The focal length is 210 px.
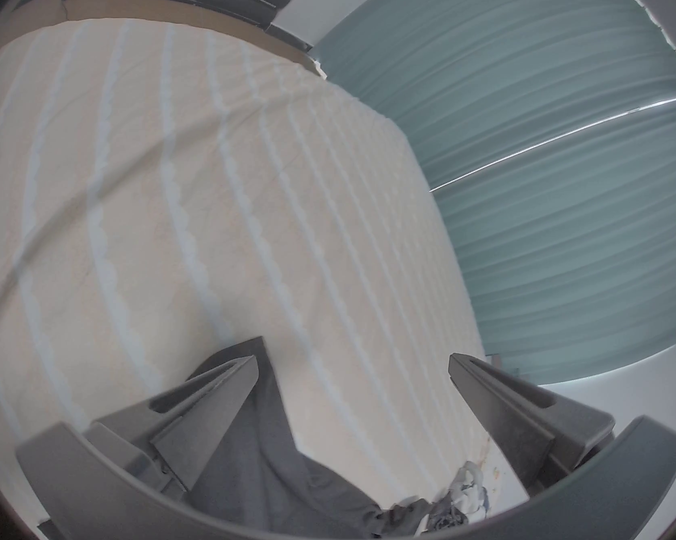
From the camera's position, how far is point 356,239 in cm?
36.6

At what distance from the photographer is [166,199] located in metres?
0.158

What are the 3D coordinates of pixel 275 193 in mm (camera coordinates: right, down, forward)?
(-82, -99, 258)

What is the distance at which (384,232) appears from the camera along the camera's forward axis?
1.495 feet

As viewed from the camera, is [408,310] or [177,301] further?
[408,310]

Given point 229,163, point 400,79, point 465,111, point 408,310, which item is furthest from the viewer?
point 400,79

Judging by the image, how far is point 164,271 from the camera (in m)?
0.150

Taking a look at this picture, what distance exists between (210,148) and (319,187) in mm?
173

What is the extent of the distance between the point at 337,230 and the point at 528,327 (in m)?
1.595

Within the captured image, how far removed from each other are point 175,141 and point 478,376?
0.995ft

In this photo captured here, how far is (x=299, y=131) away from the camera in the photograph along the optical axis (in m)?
0.322

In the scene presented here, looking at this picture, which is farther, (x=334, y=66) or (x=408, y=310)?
(x=334, y=66)

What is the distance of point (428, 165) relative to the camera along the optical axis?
3.890 feet

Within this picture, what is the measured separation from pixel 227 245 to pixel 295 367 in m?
0.148

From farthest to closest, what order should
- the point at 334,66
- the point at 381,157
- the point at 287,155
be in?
the point at 334,66 > the point at 381,157 > the point at 287,155

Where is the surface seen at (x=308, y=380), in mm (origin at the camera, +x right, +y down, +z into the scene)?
(-35, 127, 226)

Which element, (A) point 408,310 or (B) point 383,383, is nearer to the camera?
(B) point 383,383

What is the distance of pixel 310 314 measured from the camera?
25.4 cm

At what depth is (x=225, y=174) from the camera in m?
0.210

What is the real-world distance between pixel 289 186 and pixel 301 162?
2.54 inches

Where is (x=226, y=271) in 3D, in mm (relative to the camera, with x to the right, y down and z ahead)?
(-109, 2, 192)

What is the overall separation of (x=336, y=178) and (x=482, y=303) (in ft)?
4.604

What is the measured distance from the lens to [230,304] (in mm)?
188
